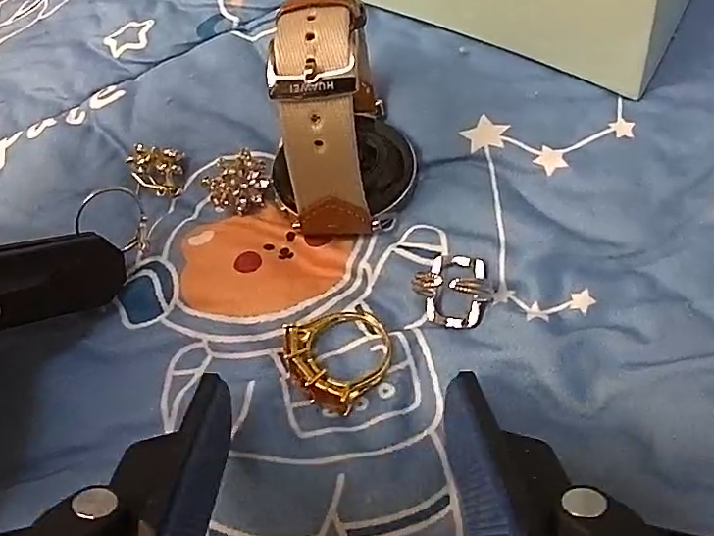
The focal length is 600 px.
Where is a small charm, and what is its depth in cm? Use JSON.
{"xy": [240, 185], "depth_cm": 16.9}
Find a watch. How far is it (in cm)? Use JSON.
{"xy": [344, 167], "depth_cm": 13.5}
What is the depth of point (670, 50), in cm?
16.6
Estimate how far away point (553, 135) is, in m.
0.158
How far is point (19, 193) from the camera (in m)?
0.186
